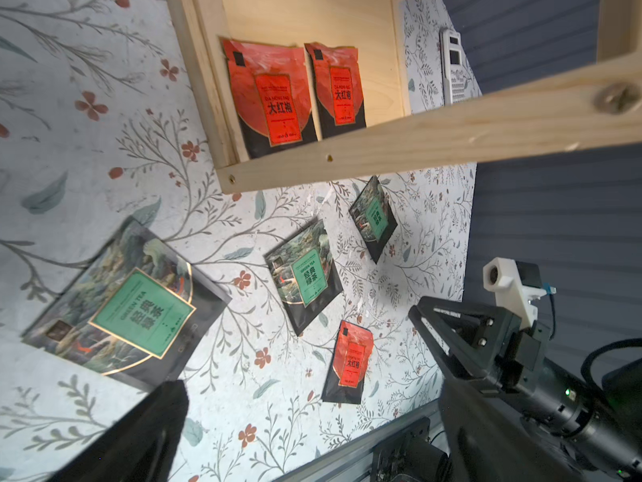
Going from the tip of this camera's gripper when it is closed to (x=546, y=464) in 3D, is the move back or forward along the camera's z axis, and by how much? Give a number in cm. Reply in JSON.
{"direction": "back", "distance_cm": 3.4}

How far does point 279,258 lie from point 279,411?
143 mm

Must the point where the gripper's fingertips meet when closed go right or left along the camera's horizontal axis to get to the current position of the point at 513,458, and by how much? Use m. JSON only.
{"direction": "right", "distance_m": 0.048}

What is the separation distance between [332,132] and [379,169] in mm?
164

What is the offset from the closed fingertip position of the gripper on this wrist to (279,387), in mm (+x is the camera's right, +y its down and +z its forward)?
(-38, 85, 170)

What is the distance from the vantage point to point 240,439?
235 millimetres

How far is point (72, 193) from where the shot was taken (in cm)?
14.7

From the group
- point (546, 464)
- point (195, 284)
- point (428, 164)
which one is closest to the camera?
point (546, 464)

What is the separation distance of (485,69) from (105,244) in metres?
0.85

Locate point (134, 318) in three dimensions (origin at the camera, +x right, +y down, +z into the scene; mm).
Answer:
(-120, 47, 167)

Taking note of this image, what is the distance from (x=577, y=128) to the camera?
0.07m

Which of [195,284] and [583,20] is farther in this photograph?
[583,20]

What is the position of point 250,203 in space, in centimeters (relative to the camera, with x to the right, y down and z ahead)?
(-6.2, -3.1, 23.2)

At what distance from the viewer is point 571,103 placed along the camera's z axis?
0.07 m

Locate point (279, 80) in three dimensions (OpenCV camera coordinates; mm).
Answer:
(-34, -121, 216)

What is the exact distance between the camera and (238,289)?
22.8cm

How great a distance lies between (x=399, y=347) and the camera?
44.9cm

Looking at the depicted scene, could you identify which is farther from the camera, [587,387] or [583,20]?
[583,20]

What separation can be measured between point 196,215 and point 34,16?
0.12 m

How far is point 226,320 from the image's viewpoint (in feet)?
0.72

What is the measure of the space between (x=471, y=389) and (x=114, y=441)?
0.332 feet

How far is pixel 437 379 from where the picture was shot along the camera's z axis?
58.5 cm

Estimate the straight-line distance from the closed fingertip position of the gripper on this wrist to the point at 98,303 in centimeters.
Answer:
14.3

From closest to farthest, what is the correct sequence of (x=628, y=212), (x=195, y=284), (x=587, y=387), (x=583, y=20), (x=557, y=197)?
(x=195, y=284), (x=587, y=387), (x=583, y=20), (x=628, y=212), (x=557, y=197)

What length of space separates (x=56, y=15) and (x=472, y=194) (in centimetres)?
76.7

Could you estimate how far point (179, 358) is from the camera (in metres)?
0.19

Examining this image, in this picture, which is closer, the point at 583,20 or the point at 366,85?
the point at 366,85
